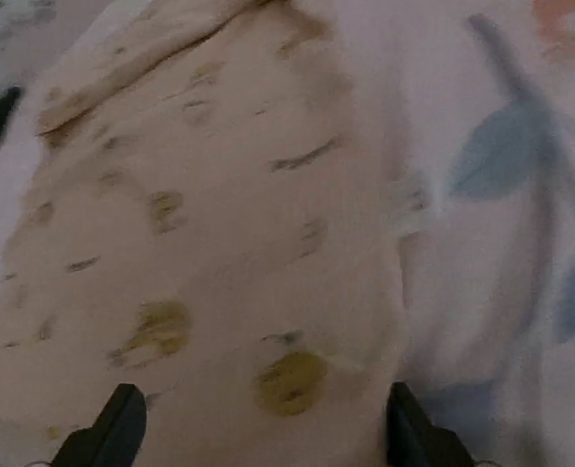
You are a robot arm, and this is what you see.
> Give the depth of point <217, 193> relative to the camera.
(A) 726mm
(B) 171mm
(C) 83mm
(D) 352mm
(B) 171mm
> farther from camera: point <537, 180> than point <316, 224>?
(A) No
(B) Yes
(A) No
> If I drew a straight line from point <9, 22> to point <56, 402>, how long would it be?
(A) 2122mm
(B) 1150mm
(B) 1150mm
> From the camera's point of view, is point <348, 298> or point <9, 22> farther away?
(A) point <9, 22>
(B) point <348, 298>
(A) point <9, 22>
> Judging by depth only, is point <29, 358> nearer to the viewer than point <56, 402>?
(A) Yes
(B) No
(B) No
